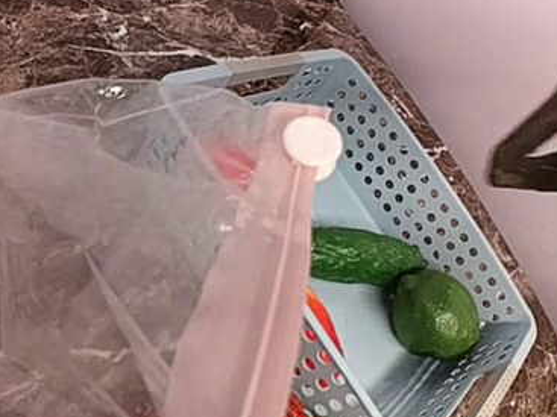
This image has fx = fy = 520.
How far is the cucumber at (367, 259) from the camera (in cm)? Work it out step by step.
True size ≈ 3.9 cm
Endpoints: (365, 282), (371, 232)
Size in the image = √((371 − 365)² + (282 − 232)²) = 50 px
Distance = focal length × true size ÷ size in the image = 520 × 3.9 ÷ 50 = 40.6 cm
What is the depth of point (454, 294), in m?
0.370
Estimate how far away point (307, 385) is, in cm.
30.3
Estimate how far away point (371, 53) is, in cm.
64.2
